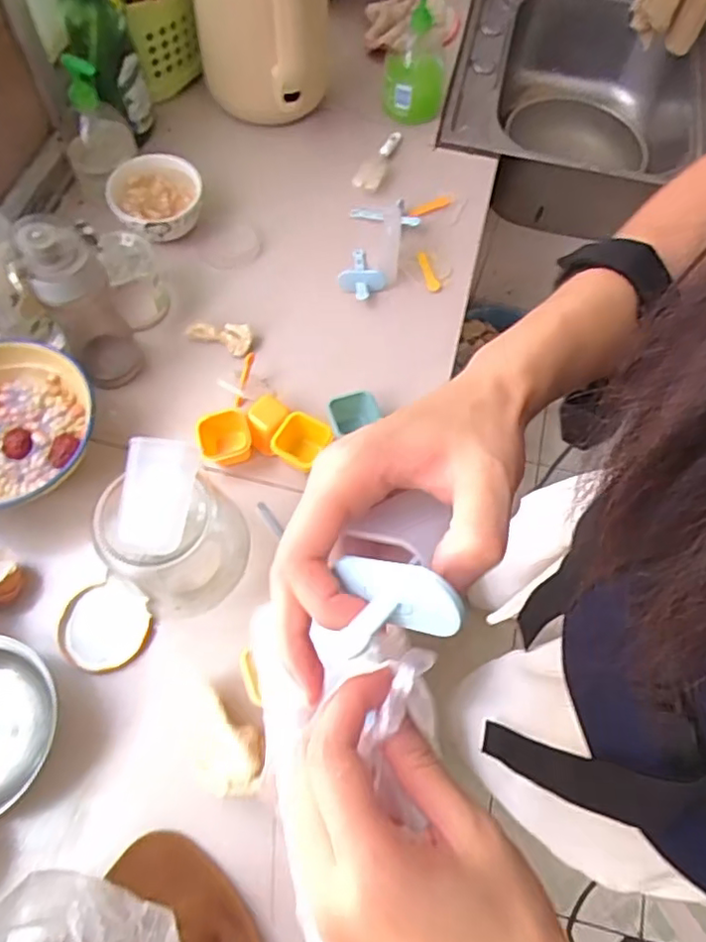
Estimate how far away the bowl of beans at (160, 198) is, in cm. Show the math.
Opposite edges: (105, 195), (202, 195)
Physical size ≈ 12.2 cm
Size in pixels = 202 − 105 = 97 px
Focal length ≈ 610 px
Depth = focal length × physical size ÷ size in pixels = 610 × 12.2 ÷ 97 = 76.7 cm
